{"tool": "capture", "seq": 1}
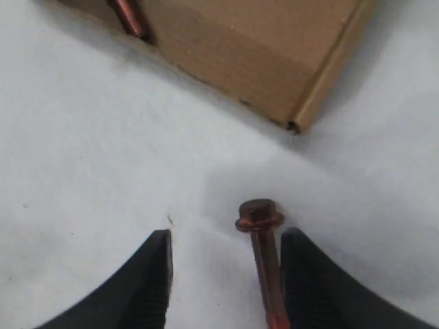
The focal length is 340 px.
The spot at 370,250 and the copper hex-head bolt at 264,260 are 4.5 cm apart.
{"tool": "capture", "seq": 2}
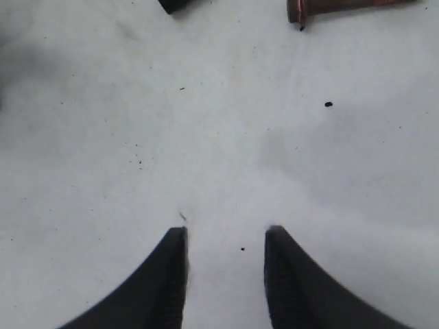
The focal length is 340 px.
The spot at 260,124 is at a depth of 20.9 cm.
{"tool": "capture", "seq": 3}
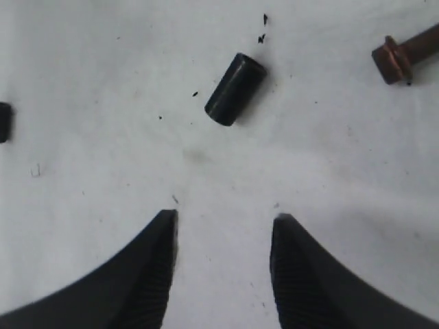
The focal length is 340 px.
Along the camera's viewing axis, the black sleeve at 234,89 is 18.2 cm out.
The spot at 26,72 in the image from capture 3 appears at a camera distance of 30.2 cm.
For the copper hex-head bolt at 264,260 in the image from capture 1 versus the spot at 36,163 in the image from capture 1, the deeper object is the spot at 36,163 in the image from capture 1.
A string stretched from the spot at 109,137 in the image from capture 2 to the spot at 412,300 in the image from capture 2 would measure 21.4 cm.
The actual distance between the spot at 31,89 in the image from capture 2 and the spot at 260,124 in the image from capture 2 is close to 16.7 cm.
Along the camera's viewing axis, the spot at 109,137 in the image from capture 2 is 23.1 cm out.
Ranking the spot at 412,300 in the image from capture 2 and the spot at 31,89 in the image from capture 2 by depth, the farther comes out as the spot at 31,89 in the image from capture 2.
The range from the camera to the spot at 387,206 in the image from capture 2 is 19.6 cm.
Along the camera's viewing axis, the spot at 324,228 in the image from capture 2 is 20.4 cm out.
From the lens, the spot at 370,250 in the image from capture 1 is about 14.3 cm away.
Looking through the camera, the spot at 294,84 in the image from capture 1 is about 14.0 cm away.
